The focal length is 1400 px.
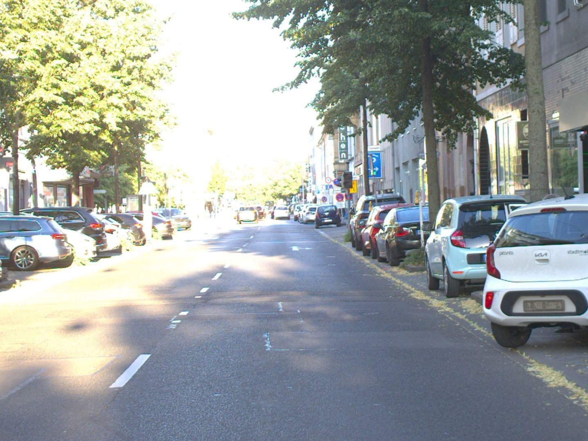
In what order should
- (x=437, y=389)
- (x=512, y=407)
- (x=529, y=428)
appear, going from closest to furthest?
(x=529, y=428)
(x=512, y=407)
(x=437, y=389)

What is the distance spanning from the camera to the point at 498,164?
45827mm

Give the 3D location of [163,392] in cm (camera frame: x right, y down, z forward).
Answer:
(-106, 139, 1143)

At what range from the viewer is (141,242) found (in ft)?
170

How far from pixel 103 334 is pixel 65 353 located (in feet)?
7.17

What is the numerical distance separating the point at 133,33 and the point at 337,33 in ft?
69.8

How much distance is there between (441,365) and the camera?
13.2 metres

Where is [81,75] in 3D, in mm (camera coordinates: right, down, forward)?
(-6021, -4102, 39824)

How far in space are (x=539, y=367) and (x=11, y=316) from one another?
1044 cm

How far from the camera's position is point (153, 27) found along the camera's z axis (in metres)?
50.8

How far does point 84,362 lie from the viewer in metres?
13.9

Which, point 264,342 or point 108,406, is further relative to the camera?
point 264,342

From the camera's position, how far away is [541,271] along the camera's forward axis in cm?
1363

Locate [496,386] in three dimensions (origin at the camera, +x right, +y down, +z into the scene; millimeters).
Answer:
(1700, 1382, 11784)

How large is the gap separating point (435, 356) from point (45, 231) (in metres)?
24.6

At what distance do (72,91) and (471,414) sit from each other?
30.5 meters

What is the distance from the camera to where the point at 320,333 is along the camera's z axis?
54.9 ft

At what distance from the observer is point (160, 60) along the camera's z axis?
52.1m

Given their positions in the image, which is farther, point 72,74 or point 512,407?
point 72,74

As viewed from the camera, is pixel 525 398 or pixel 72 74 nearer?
pixel 525 398

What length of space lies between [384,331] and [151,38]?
33.5m

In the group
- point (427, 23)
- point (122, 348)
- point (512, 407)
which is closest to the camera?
point (512, 407)

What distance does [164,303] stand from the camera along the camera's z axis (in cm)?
2284
